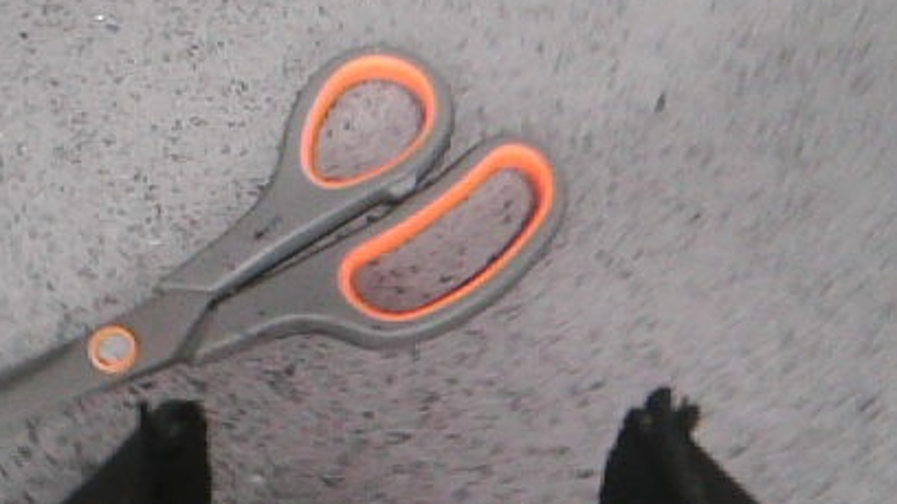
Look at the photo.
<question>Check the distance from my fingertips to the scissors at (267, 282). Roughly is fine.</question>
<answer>15 centimeters.</answer>
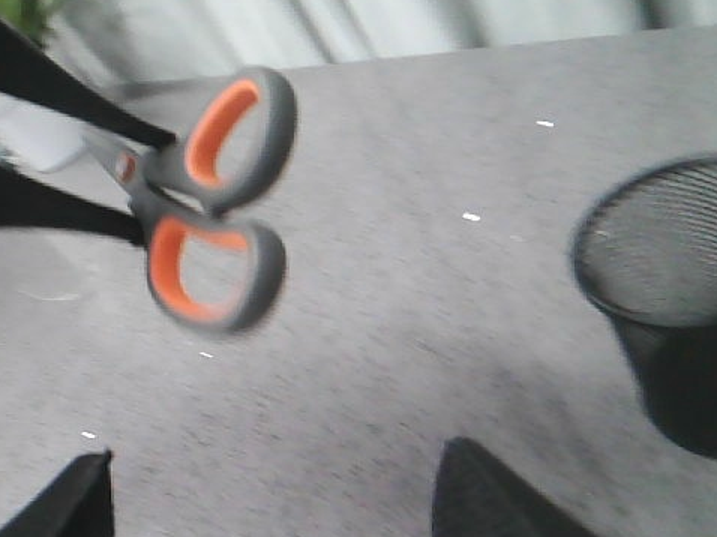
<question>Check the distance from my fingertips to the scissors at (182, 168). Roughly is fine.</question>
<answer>15 centimeters.</answer>
